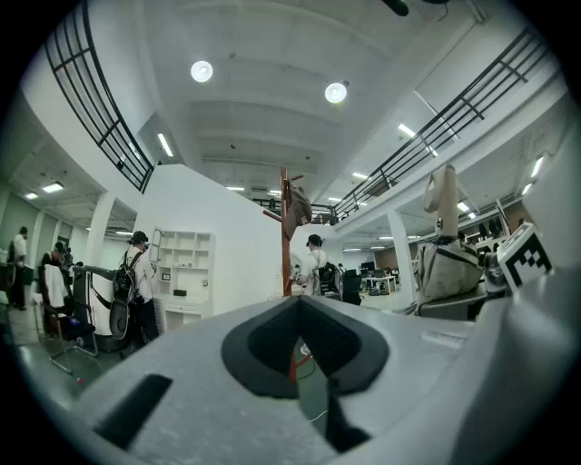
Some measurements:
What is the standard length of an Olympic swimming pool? An Olympic swimming pool is 50 metres long.
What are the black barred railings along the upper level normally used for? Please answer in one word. Safety
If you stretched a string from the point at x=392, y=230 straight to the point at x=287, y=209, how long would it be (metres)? Measured point to point, the point at x=392, y=230 and the point at x=287, y=209 are 3.14 meters apart.
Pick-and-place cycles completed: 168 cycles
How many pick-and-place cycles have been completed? A total of 168 pick-and-place cycles have been completed.
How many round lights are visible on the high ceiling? There are two round lights on the high ceiling.
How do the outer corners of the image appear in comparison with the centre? The corners are dark, whereas the centre of the image is bright.
